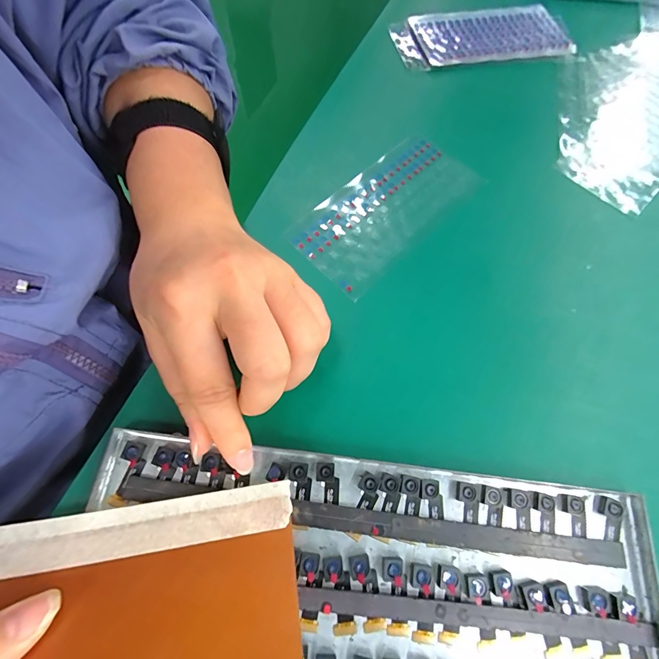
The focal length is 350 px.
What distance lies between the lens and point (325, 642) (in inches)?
5.72

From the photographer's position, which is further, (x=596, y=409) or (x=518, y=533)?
(x=596, y=409)

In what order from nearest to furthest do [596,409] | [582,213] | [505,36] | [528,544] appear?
[528,544]
[596,409]
[582,213]
[505,36]

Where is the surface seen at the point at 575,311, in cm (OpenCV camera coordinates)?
(14.2, -1.1, 20.2)

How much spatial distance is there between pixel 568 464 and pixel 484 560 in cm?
6.3

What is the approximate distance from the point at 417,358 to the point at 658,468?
0.418 feet

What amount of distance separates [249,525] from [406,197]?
20.7cm

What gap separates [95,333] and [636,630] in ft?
0.95

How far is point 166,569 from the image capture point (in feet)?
0.44

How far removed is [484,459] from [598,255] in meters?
0.15

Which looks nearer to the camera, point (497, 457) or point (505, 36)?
point (497, 457)

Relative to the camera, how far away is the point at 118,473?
0.543 feet

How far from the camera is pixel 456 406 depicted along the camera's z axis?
18.4 cm

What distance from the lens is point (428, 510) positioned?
0.16 m

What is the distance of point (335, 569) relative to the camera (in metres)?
0.15

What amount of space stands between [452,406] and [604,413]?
79 millimetres

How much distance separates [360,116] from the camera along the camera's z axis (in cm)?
25.0

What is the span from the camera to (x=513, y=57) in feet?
0.94

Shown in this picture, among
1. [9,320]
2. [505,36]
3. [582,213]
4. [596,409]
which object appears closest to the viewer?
[9,320]

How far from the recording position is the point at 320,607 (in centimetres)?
14.6

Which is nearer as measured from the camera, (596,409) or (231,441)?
(231,441)

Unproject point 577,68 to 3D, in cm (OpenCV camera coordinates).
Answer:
(20.7, -21.8, 29.0)

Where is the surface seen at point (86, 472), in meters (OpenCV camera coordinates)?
(-0.115, 0.067, 0.164)
